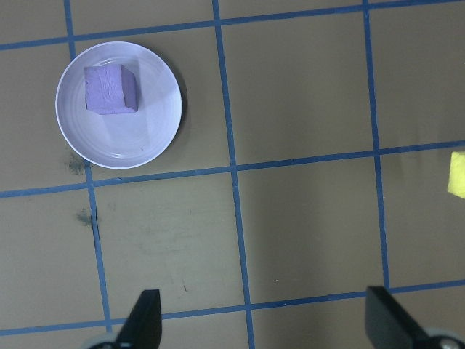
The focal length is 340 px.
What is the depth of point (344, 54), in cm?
54.9
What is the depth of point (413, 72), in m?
0.552
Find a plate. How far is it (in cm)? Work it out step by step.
Position in the image: (115, 141)
Edge pixels: (118, 41), (118, 168)
Span in the image = 168 - 41 = 127 px
Physical span ≈ 19.7 cm
Depth = focal length × physical span / span in the image = 340 × 19.7 / 127 = 52.7 cm
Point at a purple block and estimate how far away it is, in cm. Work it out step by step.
Position in the image: (110, 83)
Edge pixels: (86, 90), (135, 87)
Span in the image = √((135 - 86)² + (90 - 87)²) = 49 px
Physical span ≈ 7.5 cm
Depth = focal length × physical span / span in the image = 340 × 7.5 / 49 = 52.0 cm
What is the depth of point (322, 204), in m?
0.562
